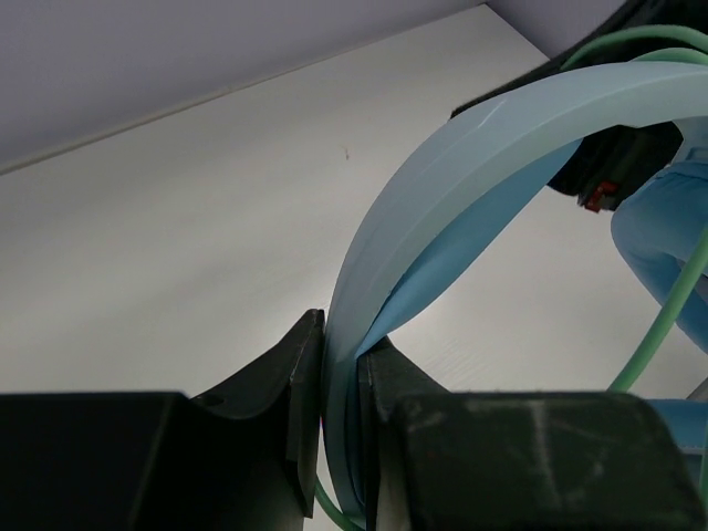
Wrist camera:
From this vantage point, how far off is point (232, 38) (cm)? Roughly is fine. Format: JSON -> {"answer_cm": 61}
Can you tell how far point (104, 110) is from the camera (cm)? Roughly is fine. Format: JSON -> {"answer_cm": 59}
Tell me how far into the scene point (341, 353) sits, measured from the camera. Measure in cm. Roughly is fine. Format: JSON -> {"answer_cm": 11}
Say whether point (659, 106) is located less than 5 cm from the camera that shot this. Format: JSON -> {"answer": false}
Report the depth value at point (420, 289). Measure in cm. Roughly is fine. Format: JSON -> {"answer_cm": 11}
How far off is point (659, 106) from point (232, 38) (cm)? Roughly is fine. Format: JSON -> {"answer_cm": 64}
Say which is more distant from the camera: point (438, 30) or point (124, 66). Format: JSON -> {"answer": "point (438, 30)"}
